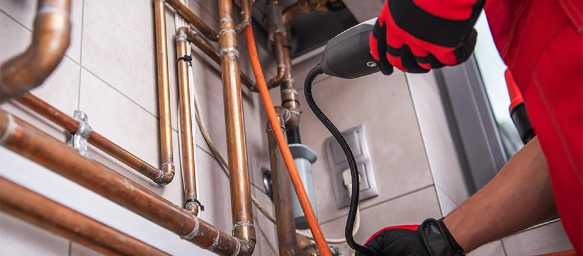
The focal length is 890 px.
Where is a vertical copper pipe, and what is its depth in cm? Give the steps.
Location: (186, 125)
Edge pixels: (179, 28), (194, 214)
Span in pixels = sqrt((194 - 179)^2 + (214 - 28)^2) = 187 px
True span ≈ 38.3 cm
Distance = focal length * true span / span in pixels = 890 * 38.3 / 187 = 182.3 cm
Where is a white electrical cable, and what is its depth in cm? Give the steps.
Location: (253, 198)
Edge pixels: (191, 89), (344, 242)
Span in pixels = sqrt((344 - 191)^2 + (242 - 89)^2) = 216 px
True span ≈ 47.0 cm
Distance = focal length * true span / span in pixels = 890 * 47.0 / 216 = 193.7 cm
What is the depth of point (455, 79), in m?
2.429
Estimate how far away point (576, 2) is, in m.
1.345
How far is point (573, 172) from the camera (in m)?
1.334
